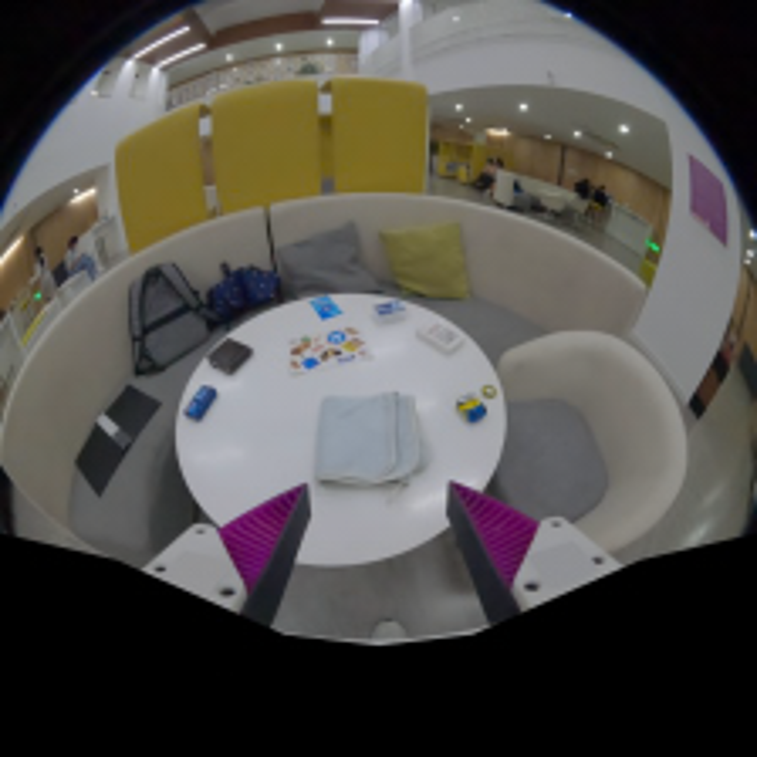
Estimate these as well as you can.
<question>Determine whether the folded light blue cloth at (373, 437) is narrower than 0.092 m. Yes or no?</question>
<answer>no</answer>
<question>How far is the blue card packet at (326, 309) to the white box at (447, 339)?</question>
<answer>0.403 m</answer>
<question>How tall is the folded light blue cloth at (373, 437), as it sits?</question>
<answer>0.033 m</answer>
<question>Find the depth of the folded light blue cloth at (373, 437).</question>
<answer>0.587 m</answer>
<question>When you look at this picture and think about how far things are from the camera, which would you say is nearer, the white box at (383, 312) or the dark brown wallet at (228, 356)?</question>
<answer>the dark brown wallet</answer>
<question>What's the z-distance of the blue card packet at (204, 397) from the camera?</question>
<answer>0.644 m</answer>
